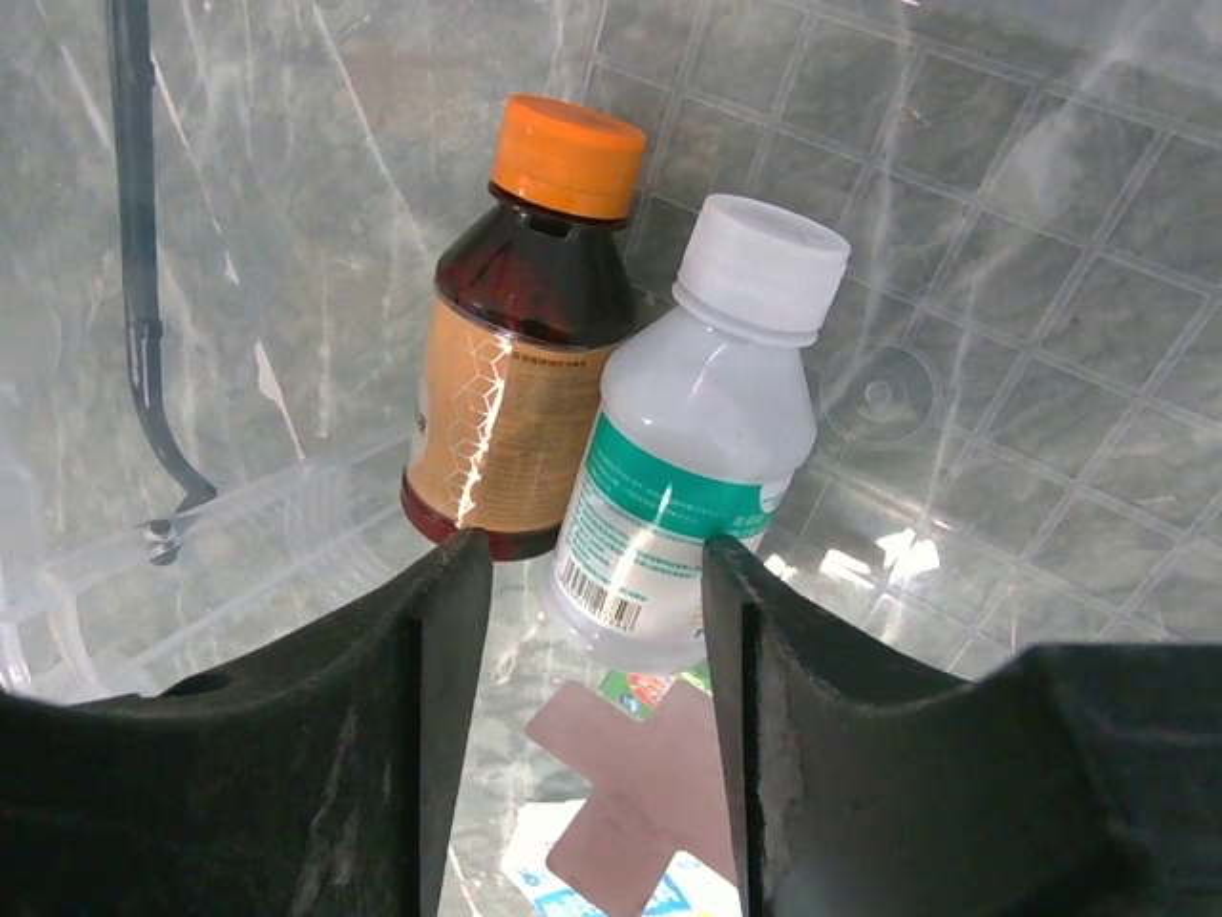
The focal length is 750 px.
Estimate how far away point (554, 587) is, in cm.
17.3
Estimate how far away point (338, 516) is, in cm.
26.7
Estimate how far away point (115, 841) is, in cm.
4.5
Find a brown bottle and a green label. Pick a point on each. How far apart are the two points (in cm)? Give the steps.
Brown bottle: at (531, 310), depth ≈ 14.9 cm
Green label: at (690, 505), depth ≈ 14.5 cm
Gap in the image plane ≈ 4.9 cm
Depth gap = 14.9 − 14.5 = 0.4 cm
Distance = √(gap in the image plane² + depth gap²) = √(4.9² + 0.4²) = 4.9 cm
